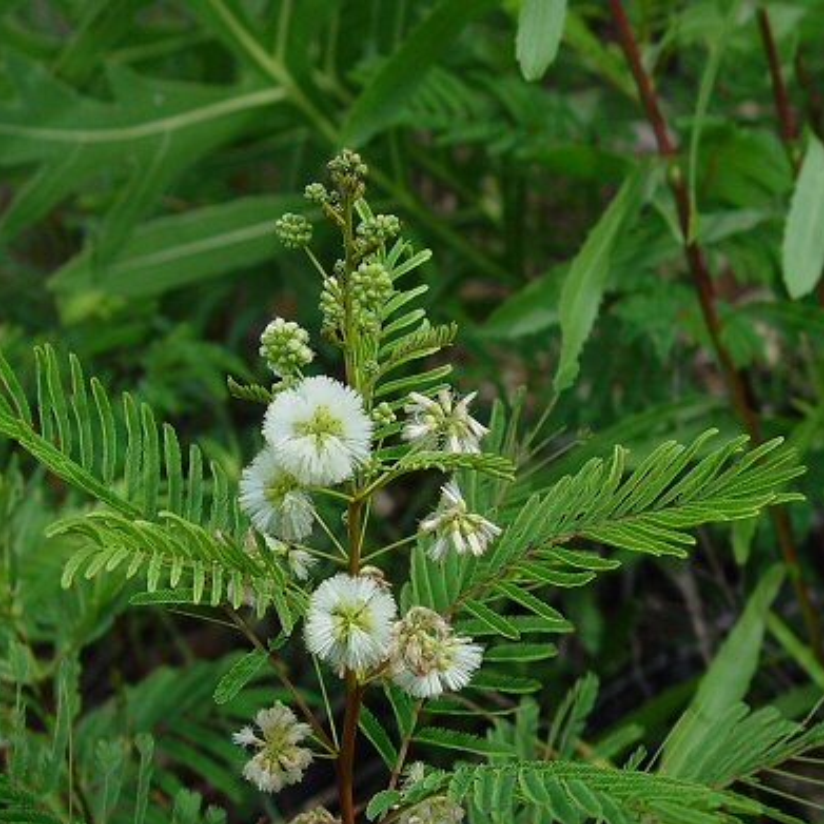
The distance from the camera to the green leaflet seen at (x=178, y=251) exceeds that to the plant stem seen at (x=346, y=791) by 442 millimeters.
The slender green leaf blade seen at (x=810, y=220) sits 646 millimeters from the camera.
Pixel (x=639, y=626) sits 889 millimeters from the camera.
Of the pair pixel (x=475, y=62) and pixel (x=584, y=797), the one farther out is pixel (x=475, y=62).
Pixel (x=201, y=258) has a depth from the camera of 884 millimeters.
